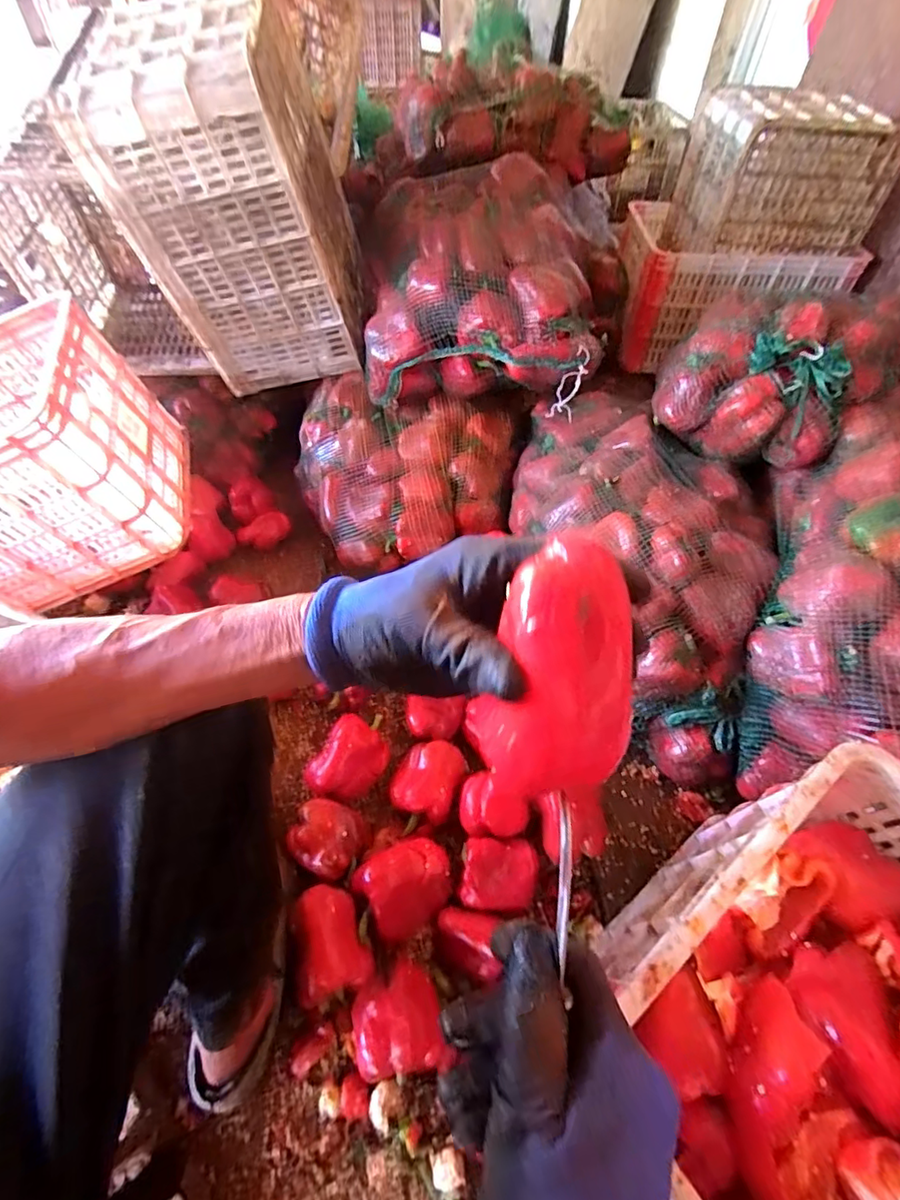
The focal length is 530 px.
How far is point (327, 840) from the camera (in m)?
0.683
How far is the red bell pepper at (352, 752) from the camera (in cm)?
77.6
